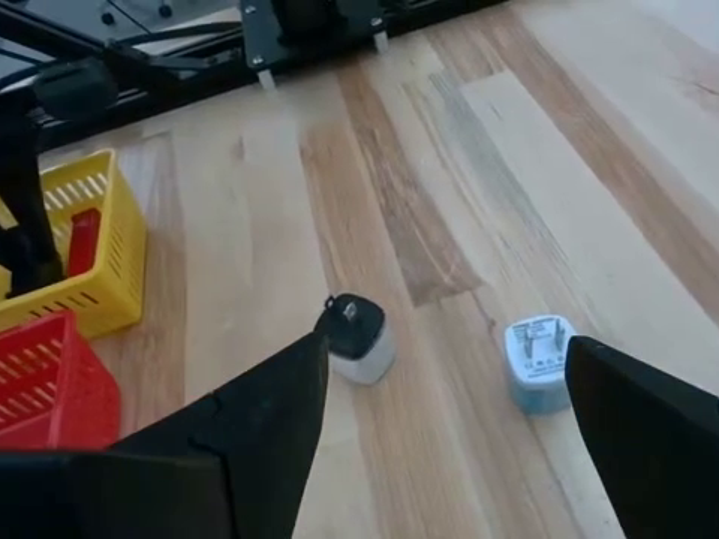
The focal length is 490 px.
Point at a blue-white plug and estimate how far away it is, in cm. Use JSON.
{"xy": [537, 361], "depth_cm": 19.7}
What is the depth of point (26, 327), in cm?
22.9
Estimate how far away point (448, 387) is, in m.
0.234
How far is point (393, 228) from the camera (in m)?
0.303
